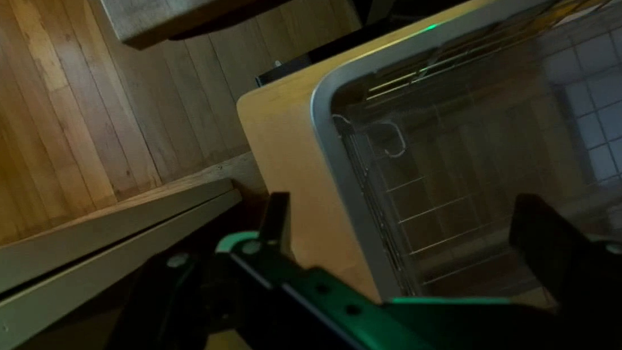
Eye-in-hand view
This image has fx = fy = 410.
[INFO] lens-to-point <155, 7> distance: 27.6 cm
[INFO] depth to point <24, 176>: 117.0 cm
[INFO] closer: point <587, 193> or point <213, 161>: Point <587, 193>
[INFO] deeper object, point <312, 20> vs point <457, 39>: Point <312, 20>
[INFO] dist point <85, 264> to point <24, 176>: 94.6 cm
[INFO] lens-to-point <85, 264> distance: 42.0 cm
